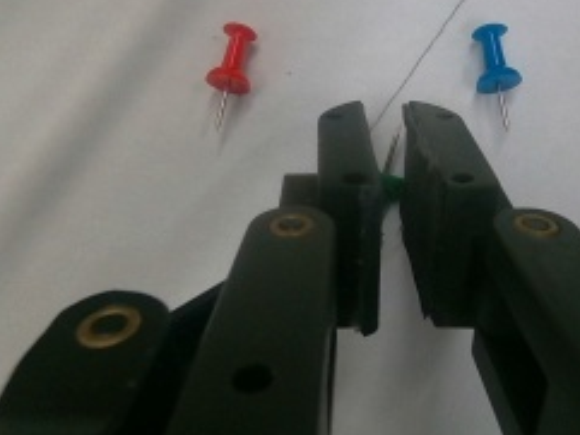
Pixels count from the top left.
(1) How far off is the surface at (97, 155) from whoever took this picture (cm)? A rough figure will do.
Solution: About 12 cm from the camera.
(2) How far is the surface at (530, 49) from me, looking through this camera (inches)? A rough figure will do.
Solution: It's about 4 in away.
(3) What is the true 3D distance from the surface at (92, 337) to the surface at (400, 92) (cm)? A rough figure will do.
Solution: Straight line: 8 cm.
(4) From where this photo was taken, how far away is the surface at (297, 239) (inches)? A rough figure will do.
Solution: Roughly 3 in from the viewpoint.
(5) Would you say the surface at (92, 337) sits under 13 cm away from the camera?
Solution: yes
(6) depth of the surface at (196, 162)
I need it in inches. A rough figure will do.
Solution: 4 in from the camera.
